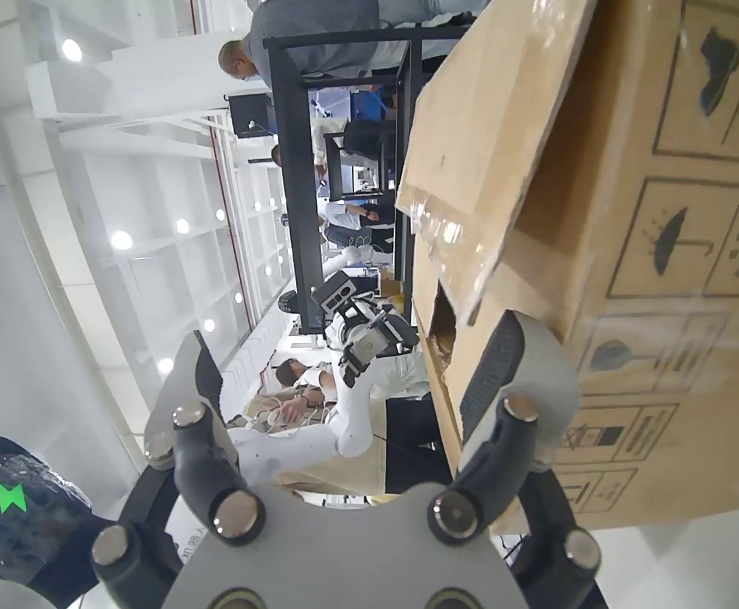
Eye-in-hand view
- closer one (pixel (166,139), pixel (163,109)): pixel (163,109)
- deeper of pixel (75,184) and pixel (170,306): pixel (170,306)
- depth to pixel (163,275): 13.9 ft
